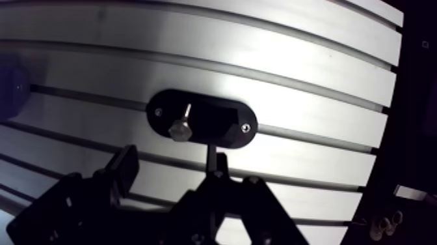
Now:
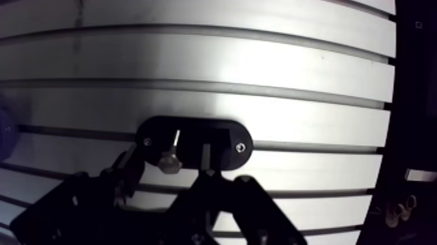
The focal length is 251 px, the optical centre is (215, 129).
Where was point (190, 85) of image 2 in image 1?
[205, 65]
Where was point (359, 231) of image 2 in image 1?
[346, 227]
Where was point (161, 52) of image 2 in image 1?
[182, 30]
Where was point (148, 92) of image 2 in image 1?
[165, 66]
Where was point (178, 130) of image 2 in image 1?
[189, 104]
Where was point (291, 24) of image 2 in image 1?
[305, 21]
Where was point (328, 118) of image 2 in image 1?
[329, 112]
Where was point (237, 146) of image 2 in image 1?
[242, 127]
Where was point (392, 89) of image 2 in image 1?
[391, 95]
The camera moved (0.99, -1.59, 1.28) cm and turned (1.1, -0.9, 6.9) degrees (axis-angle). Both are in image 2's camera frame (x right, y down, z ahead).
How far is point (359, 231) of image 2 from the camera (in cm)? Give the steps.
Same point in image 1: (346, 227)
Lens distortion: too large to triangulate
Depth: about 25.5 cm
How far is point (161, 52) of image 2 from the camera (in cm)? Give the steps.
Same point in image 1: (182, 30)
Lens distortion: too large to triangulate
Depth: about 20.7 cm
